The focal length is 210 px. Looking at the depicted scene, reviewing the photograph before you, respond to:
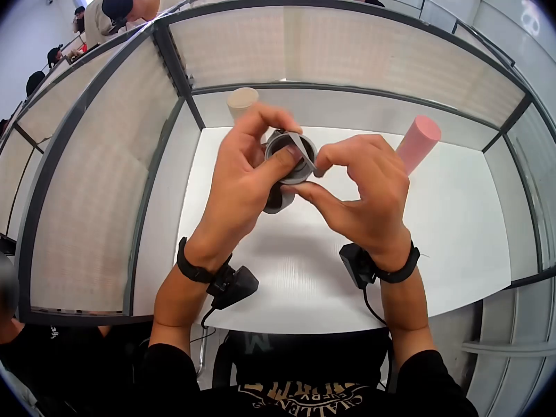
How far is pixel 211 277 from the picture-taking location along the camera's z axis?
0.23 metres

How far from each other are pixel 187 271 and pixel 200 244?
2.20 inches

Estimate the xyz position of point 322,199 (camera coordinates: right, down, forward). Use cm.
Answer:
(4.0, -0.8, 19.1)

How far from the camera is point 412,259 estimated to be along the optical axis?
21.7 centimetres

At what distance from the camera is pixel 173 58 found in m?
0.32

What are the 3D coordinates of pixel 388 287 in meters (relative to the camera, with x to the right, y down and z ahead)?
(0.156, 0.114, 0.261)

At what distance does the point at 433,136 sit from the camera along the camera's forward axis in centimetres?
28.8

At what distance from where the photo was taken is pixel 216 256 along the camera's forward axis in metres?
0.22

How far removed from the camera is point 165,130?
0.37 meters

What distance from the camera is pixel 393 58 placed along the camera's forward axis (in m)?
0.31

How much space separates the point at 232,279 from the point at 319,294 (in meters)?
0.22

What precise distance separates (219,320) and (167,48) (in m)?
0.56

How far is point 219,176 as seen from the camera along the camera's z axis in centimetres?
18.5

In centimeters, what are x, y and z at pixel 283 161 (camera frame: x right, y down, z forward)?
(0.5, -4.1, 18.2)

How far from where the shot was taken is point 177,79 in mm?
364
